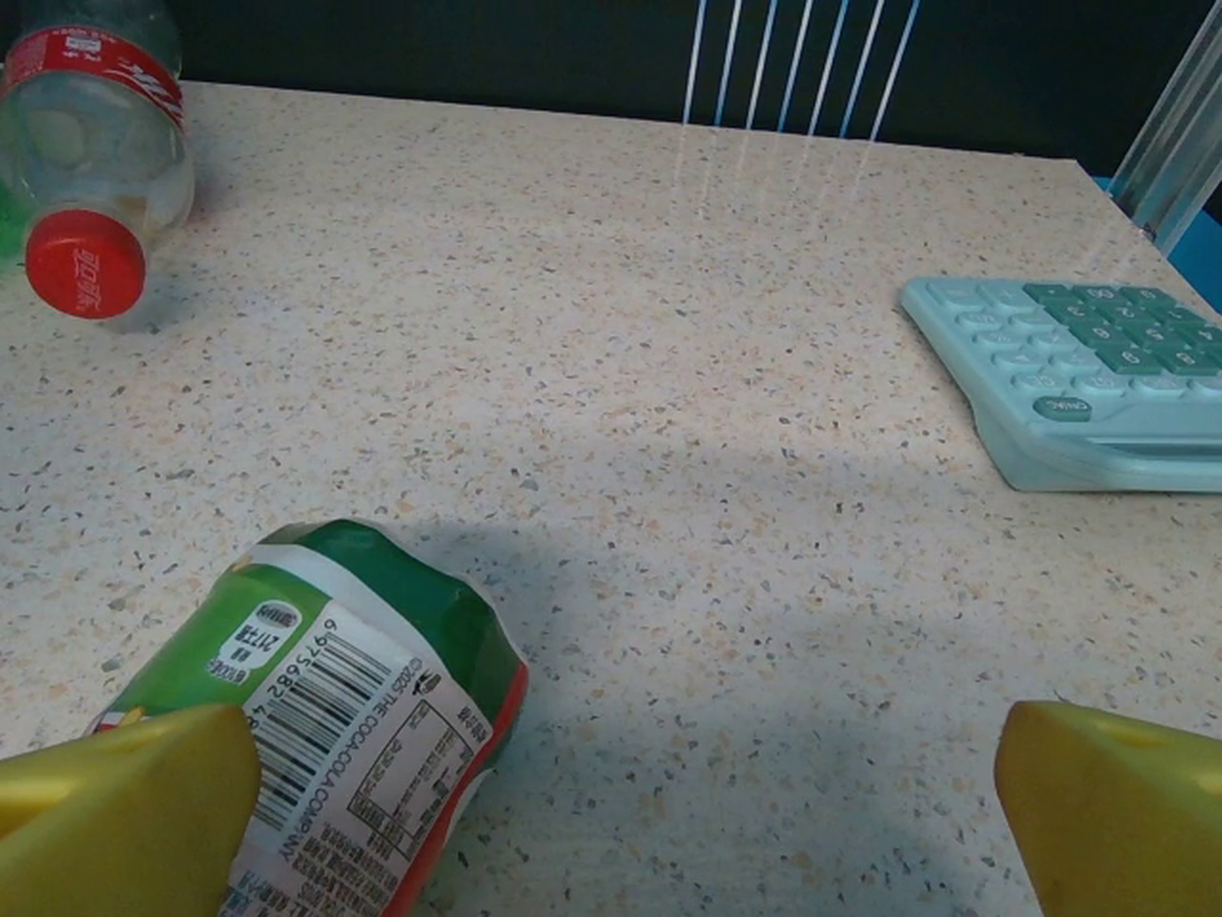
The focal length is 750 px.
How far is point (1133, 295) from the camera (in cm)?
30.0
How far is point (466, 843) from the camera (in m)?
0.155
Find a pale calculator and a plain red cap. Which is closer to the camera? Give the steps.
Pale calculator: at (1089, 381), depth ~ 24.3 cm
Plain red cap: at (83, 256), depth ~ 21.8 cm
Comparison: 21.8 < 24.3
Answer: plain red cap
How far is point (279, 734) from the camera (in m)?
0.109
